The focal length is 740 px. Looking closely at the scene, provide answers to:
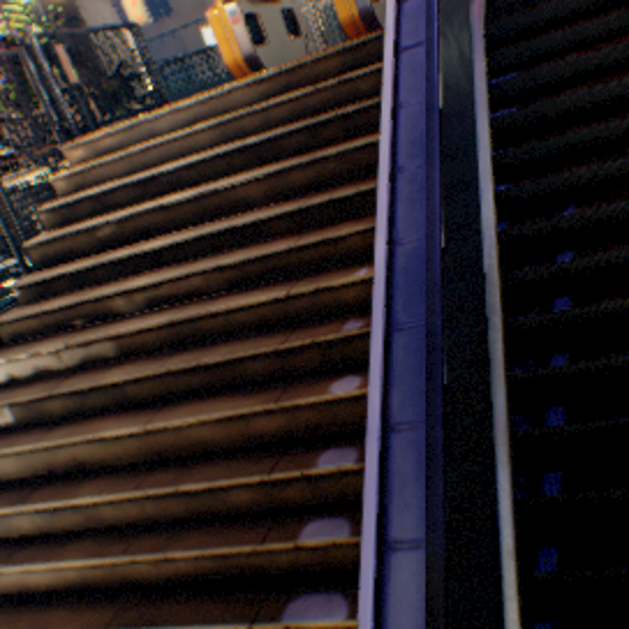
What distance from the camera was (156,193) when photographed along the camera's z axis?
22.7 feet

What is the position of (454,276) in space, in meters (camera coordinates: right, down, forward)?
(0.78, -0.21, 4.03)

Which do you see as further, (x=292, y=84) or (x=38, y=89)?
(x=38, y=89)

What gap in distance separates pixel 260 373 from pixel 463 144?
208cm

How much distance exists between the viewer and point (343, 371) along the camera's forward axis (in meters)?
4.79

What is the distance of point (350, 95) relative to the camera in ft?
20.6

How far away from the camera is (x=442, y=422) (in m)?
3.36

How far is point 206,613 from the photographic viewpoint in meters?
4.28

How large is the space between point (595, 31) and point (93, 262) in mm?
4599

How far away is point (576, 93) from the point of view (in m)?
5.41

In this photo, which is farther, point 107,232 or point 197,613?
point 107,232

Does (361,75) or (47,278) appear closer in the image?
(361,75)

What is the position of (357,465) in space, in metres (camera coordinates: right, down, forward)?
(0.26, 0.86, 4.22)

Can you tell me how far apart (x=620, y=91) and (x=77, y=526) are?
16.3 ft

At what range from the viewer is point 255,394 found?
496cm

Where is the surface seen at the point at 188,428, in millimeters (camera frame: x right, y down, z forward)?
(-824, 764, 5052)

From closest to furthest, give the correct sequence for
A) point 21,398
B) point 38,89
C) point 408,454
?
1. point 408,454
2. point 21,398
3. point 38,89

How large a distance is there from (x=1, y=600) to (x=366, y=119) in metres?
4.43

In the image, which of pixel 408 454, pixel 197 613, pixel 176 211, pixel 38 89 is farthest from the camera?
pixel 38 89

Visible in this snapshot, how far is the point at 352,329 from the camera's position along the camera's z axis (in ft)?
15.5

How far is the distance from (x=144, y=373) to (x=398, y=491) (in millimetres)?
2652

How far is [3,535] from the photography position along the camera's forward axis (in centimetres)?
559

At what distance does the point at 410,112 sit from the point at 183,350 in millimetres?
2409
